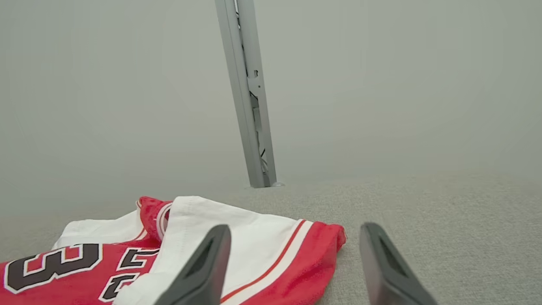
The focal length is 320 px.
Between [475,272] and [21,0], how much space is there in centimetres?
83.9

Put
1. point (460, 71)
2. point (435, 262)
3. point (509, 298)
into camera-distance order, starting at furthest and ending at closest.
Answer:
1. point (460, 71)
2. point (435, 262)
3. point (509, 298)

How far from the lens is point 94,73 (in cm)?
67.6

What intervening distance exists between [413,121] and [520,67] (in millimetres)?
227

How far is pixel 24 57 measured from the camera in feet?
2.191

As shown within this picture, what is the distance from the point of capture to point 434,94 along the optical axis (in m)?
0.657

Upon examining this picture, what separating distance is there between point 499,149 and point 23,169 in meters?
1.070

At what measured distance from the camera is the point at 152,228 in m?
0.316

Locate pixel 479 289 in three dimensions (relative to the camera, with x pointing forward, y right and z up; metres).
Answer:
(0.235, 0.164, -0.108)

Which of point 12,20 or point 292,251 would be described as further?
point 12,20

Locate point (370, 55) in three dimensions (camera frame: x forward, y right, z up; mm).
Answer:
(646, 199, 194)

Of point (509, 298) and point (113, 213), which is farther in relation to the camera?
point (113, 213)

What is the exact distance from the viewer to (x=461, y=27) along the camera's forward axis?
2.006ft

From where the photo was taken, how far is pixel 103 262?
0.268 metres

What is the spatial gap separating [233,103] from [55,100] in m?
0.368

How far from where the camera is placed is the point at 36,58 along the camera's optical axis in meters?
0.669

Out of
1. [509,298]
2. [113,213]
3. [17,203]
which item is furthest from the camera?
[17,203]

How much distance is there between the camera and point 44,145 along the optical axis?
725 mm

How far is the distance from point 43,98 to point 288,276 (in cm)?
69.4

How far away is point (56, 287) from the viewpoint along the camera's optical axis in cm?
24.8

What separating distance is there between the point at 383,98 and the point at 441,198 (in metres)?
0.336

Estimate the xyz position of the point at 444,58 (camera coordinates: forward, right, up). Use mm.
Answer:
(633, 345, 186)

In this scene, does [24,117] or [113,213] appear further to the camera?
[24,117]
